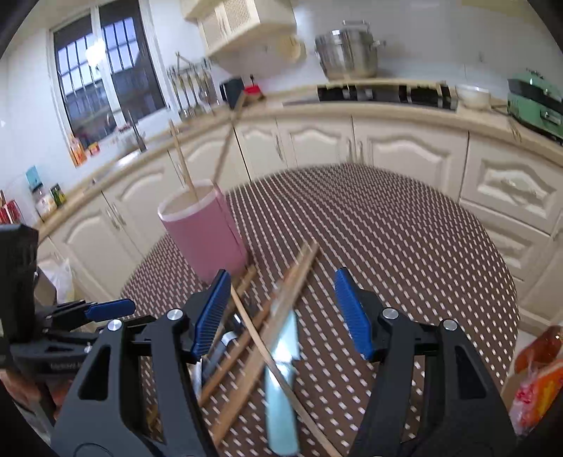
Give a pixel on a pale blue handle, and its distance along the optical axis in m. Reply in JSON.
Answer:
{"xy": [281, 397], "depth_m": 0.131}

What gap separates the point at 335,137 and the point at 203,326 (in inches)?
32.17

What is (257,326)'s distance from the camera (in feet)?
0.647

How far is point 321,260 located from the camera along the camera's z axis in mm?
259

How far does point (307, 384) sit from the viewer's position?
144 mm

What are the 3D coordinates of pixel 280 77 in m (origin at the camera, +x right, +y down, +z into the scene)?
(-0.014, -1.085, 1.434)

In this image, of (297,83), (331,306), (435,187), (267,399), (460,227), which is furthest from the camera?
(297,83)

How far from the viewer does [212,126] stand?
3.771ft

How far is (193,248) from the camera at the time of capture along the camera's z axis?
0.235 meters

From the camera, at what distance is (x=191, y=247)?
0.235m

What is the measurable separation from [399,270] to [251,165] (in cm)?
123.2

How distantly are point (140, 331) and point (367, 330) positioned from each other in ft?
0.295

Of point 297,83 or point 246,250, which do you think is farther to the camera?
point 297,83

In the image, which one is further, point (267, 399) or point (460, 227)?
point (460, 227)

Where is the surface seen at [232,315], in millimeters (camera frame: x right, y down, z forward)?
(-55, 106, 215)

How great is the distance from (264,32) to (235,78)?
41.0cm

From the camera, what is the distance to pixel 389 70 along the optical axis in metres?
0.871

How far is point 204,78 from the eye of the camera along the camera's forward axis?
1.453 m
